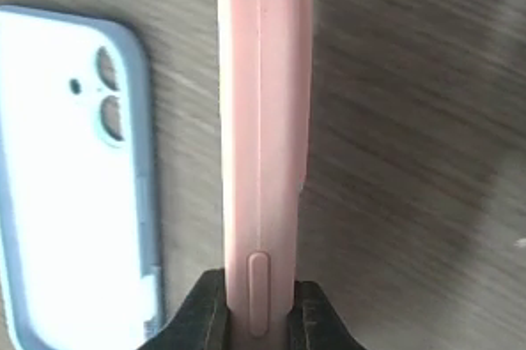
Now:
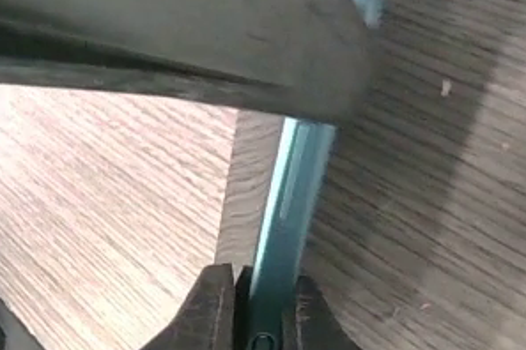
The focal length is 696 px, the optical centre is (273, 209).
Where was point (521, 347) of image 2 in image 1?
out of view
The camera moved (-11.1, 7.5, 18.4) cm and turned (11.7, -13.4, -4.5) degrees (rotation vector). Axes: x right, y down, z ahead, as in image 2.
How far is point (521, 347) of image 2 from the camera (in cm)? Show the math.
Same point in image 1: out of view, so can't triangulate
Estimated depth ≈ 14.4 cm
